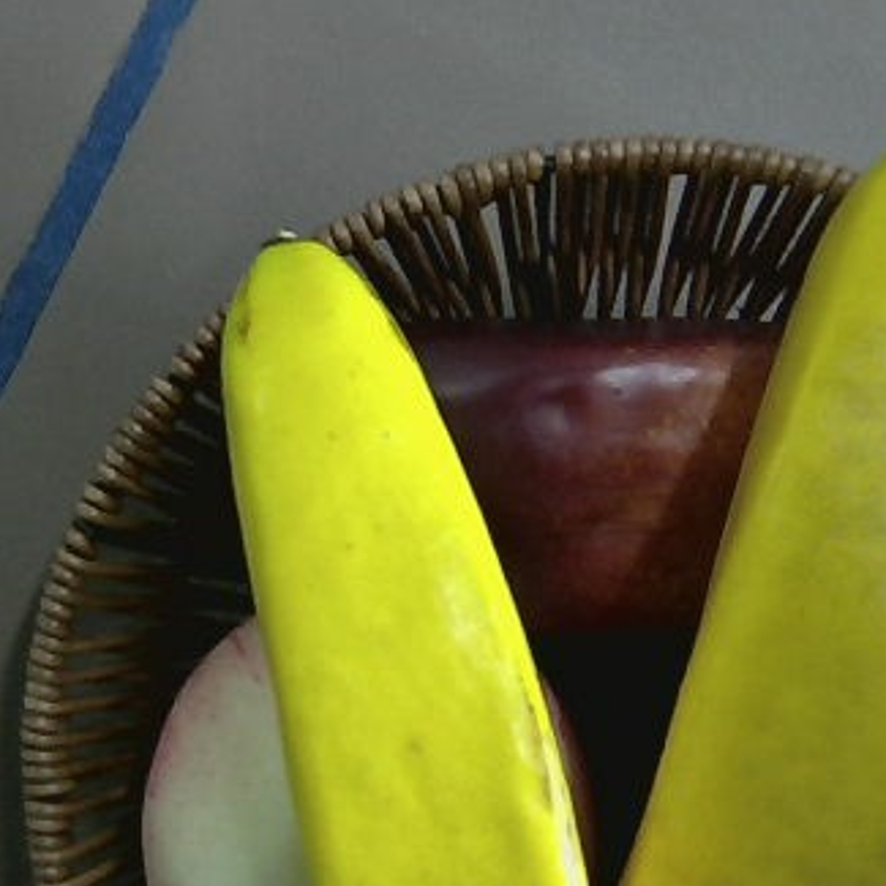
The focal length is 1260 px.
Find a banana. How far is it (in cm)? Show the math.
Pixel: (418, 745)
Opposite edges: (271, 655), (510, 602)
Size in pixels = √((510 - 271)² + (655 - 602)²) = 245 px
Actual size ≈ 3.5 cm
Depth = focal length × actual size / size in pixels = 1260 × 3.5 / 245 = 18.0 cm
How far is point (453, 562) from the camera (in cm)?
17.8
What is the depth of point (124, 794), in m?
0.25
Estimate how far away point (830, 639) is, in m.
0.17
